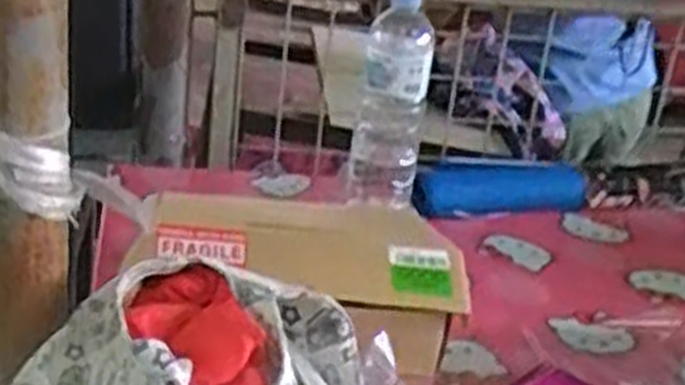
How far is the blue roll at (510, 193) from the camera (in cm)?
120.6
